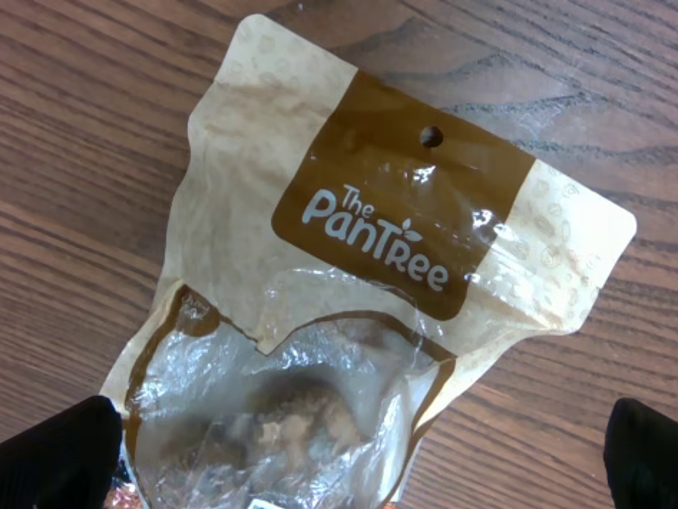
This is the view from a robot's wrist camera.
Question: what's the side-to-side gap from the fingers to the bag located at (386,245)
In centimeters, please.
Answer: Right 1.0 cm

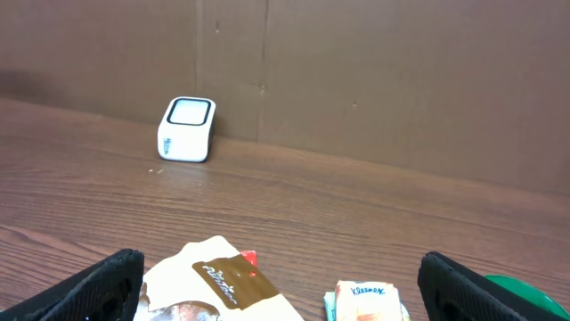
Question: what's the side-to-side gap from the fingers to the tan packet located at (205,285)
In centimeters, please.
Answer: Left 7.2 cm

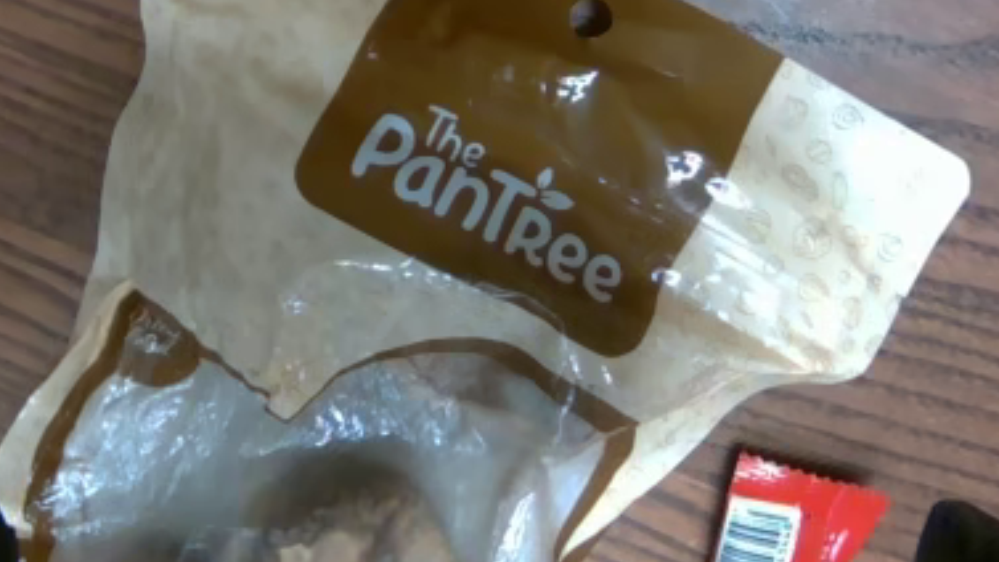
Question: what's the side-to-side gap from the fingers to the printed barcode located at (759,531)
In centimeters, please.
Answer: Right 6.8 cm

